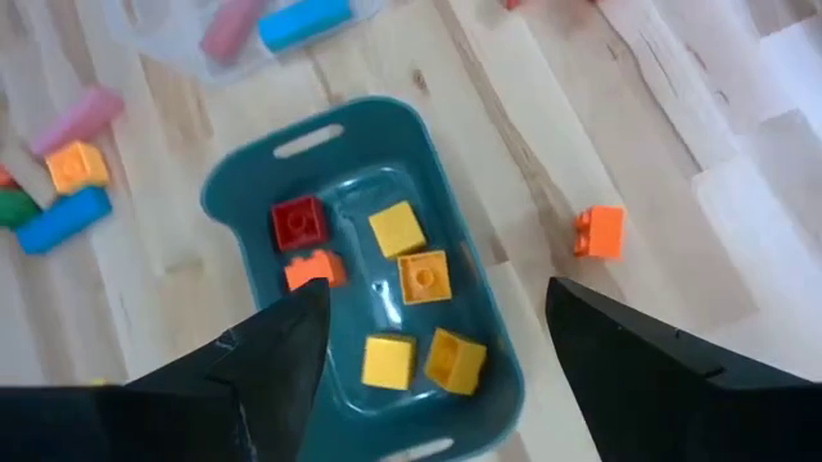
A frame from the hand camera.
Spin the picture half a turn in its own plane. Which side of the red cube at pixel <301, 230> is the pink bar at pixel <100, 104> on then, right or left? Format: JSON
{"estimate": "right"}

Scanning the camera image from right to left, does the orange cube at pixel <75, 164> show up later than the gripper? Format: JSON
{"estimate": "yes"}

Seen from the camera, is the motion left or right when the hand shifts sideways from where the orange block at pixel <600, 222> is to where the pink bar is? Format: JSON
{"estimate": "left"}

When the red cube at pixel <301, 230> and the orange block at pixel <600, 222> are slid together sideways, which edge of the red cube at pixel <301, 230> makes contact, left or right? Format: JSON
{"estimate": "right"}

Compared with the right side of the image, does the left side show less or more of the orange cube at pixel <75, 164>? Format: JSON
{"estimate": "more"}

